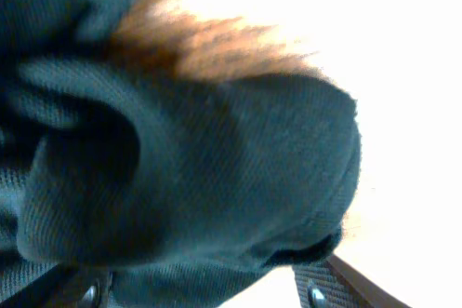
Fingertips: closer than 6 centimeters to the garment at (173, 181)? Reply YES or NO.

YES

